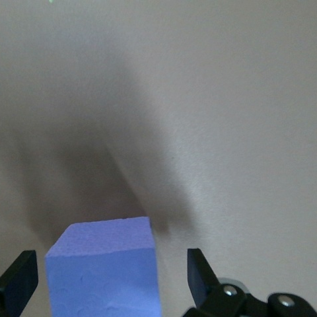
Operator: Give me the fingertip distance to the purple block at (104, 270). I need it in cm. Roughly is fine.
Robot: 3 centimetres
